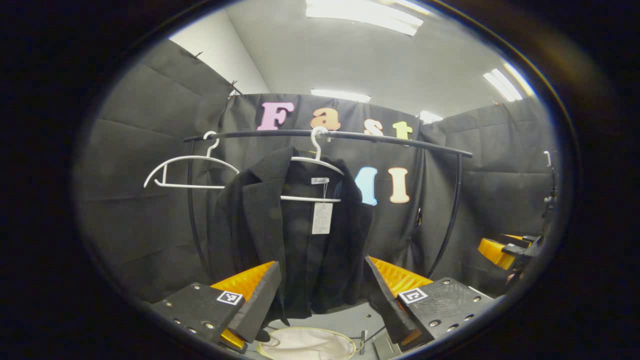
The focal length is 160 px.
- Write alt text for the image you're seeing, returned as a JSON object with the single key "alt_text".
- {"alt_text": "Fisheye view of a black jacket on a white hanger on a clothes rack, with orange-and-black gripper fingers in the foreground"}
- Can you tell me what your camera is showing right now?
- A fisheye view shows a dark garment with a tag on a white hanger on a clothes rack, beside an empty hanger, with gripper fingers in the foreground and colourful letters on a dark backdrop.
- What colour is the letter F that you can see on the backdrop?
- Pink
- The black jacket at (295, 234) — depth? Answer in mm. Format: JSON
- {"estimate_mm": 348}
